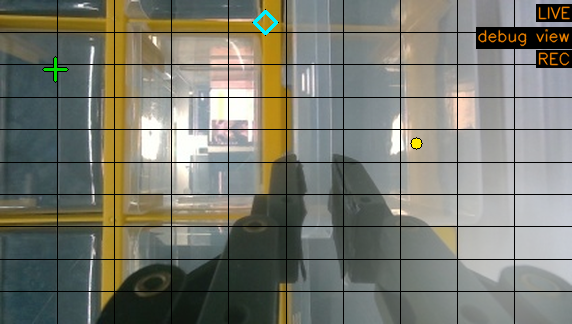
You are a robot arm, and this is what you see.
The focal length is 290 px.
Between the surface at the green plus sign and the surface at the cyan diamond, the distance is 18.1cm.
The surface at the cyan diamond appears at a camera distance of 18.3cm.
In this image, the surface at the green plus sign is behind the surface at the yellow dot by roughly 5.1cm.
